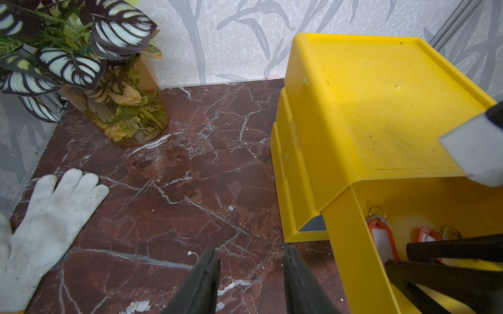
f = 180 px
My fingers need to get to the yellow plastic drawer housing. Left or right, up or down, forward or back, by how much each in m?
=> 0.125 m right / 0.059 m up / 0.121 m forward
